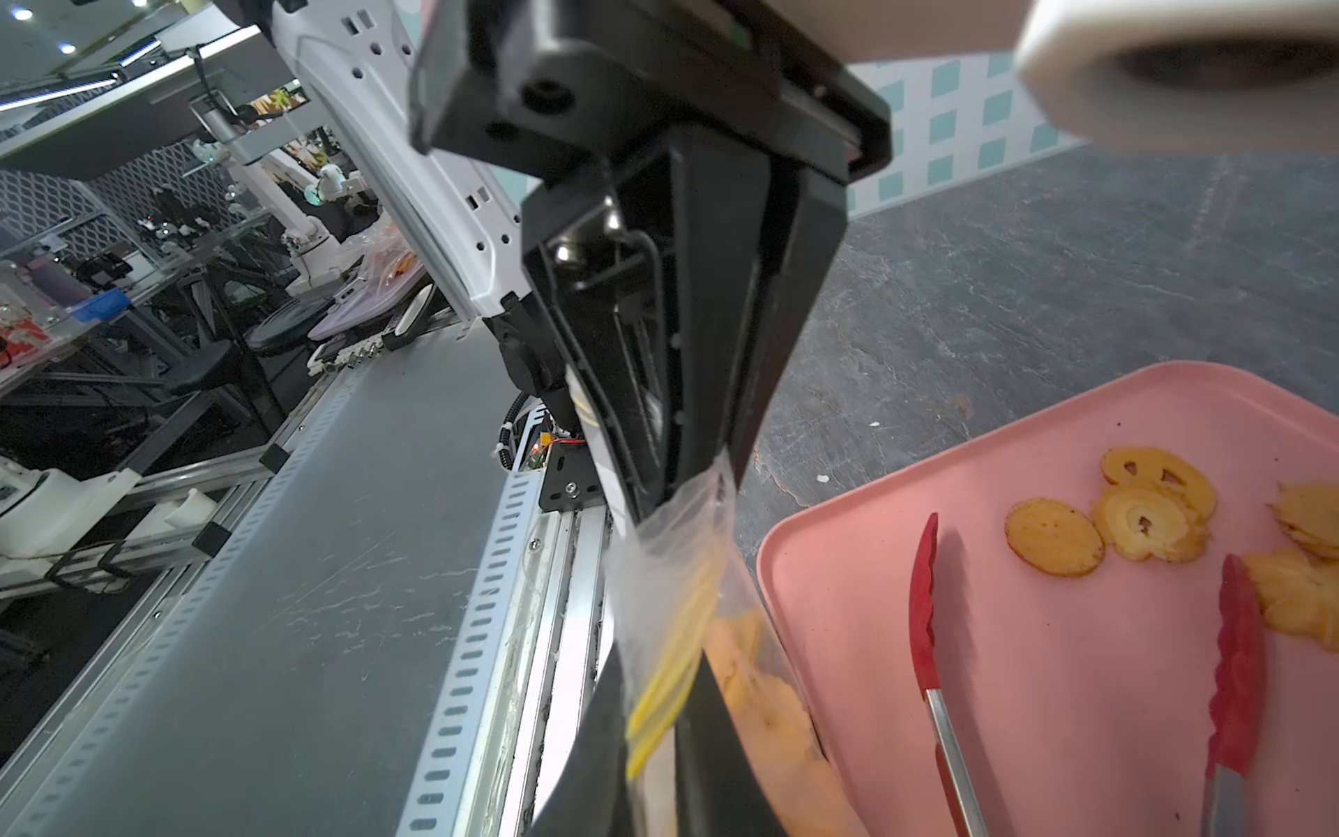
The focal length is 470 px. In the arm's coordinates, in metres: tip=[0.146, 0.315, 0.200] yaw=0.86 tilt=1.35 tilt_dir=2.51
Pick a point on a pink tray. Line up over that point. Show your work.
Pink tray: at (1049, 687)
Spot straight below the gripper: (661, 673)
Gap right in the image ≈ 0.129 m
Gap up in the image ≈ 0.049 m, after correcting for the viewing angle (in raw pixels, the point is below the landing spot)
Image right, in the arm's axes = (cos(yaw), sin(yaw)) = (cos(0.86), sin(0.86)) = (0.652, 0.758)
Image up, in the arm's axes = (-sin(yaw), cos(yaw)) = (-0.758, 0.652)
Move = gap right · image right + gap up · image up = 0.129 · (0.652, 0.758) + 0.049 · (-0.758, 0.652) = (0.047, 0.130) m
Goal = tip + move = (0.146, 0.315) + (0.047, 0.130) = (0.193, 0.445) m
Length of the move = √(0.047² + 0.130²) = 0.138 m
Lined up before the move (within 0.02 m)? 0.138 ≥ 0.02, so no
